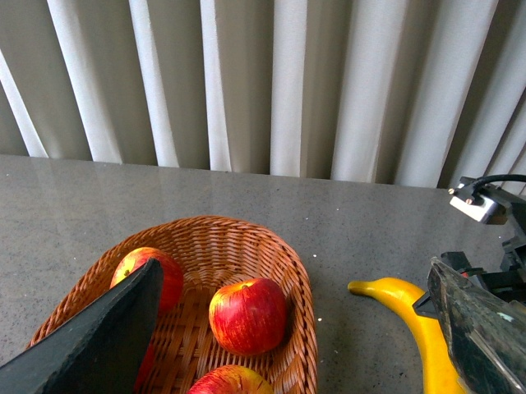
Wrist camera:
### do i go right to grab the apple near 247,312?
no

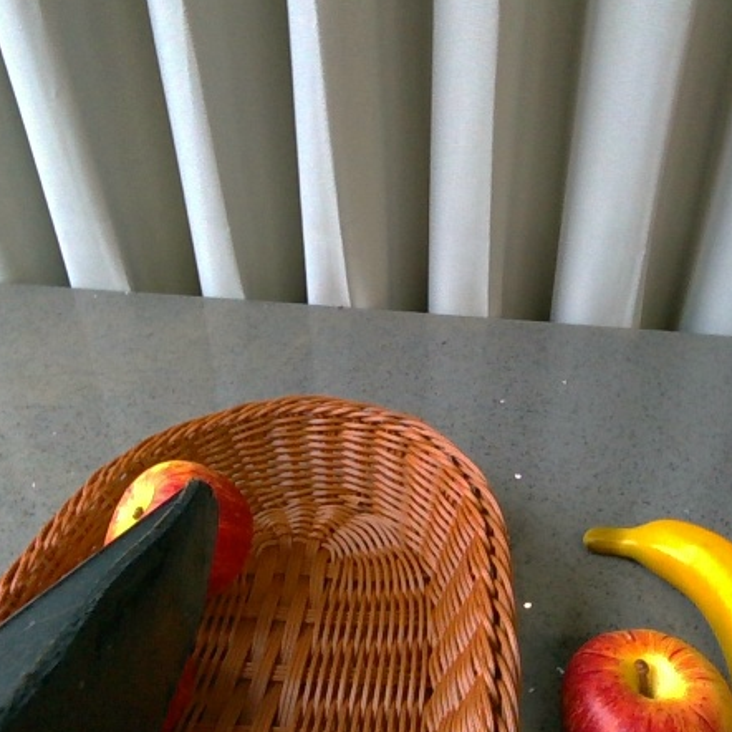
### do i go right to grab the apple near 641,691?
yes

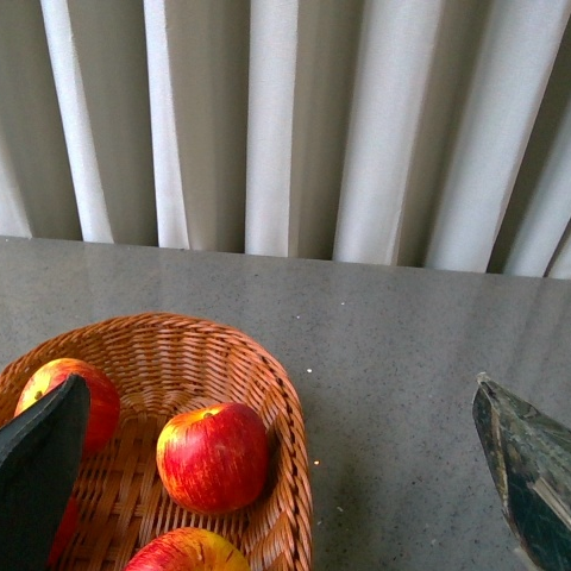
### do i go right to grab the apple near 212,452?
no

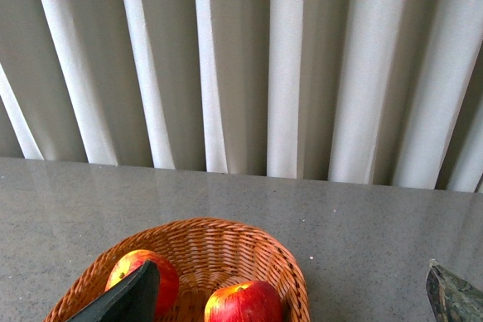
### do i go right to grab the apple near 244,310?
no

